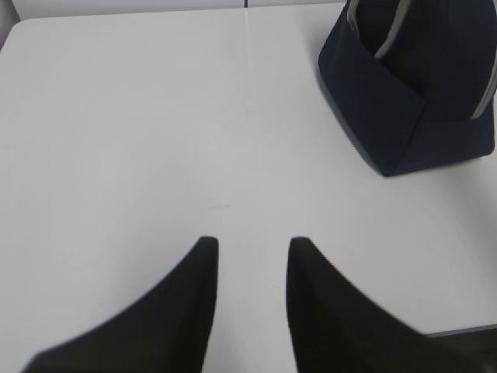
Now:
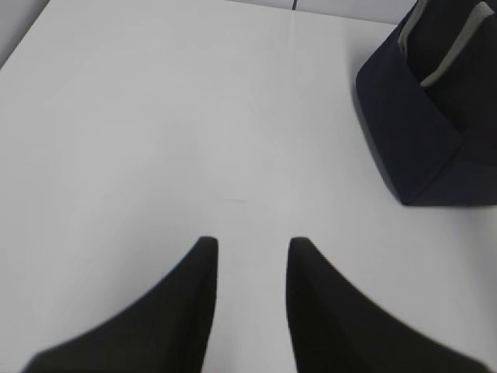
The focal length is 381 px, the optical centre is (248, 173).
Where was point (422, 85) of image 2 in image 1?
[376, 56]
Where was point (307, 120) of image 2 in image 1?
[277, 113]
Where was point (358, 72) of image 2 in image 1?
[319, 56]
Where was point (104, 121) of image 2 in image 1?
[77, 156]
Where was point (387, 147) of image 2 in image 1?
[358, 124]
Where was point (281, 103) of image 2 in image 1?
[249, 102]
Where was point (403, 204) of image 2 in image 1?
[384, 176]
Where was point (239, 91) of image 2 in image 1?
[205, 98]
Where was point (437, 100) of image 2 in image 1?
[394, 69]
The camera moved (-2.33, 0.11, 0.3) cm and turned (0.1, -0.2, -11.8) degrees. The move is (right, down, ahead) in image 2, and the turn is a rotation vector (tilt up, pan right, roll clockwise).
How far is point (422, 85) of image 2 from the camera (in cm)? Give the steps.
In image 1: (376, 56)
Lens distortion: small
Corrected for the turn = (376, 56) rotated by (-0.1, 0.2, 11.8) degrees = (399, 85)
Shift in x = 399 - 422 = -23 px
Pixels from centre = 399 - 248 = 151 px
Depth = (focal length · move right - pixels from centre · move ahead) / shift = (381 · (-2.33) - 151 · 0.3) / (-23) = (-887.73 - 45.3) / (-23) = -933.03 / (-23) = 40.6 cm
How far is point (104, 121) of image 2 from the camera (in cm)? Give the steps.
In image 1: (77, 156)
Lens distortion: small
Corrected for the turn = (77, 156) rotated by (-0.1, 0.2, 11.8) degrees = (86, 122)
Shift in x = 86 - 104 = -18 px
Pixels from centre = 86 - 248 = -162 px
Depth = (focal length · move right - pixels from centre · move ahead) / shift = (381 · (-2.33) - (-162) · 0.3) / (-18) = (-887.73 - (-48.6)) / (-18) = -839.13 / (-18) = 46.6 cm
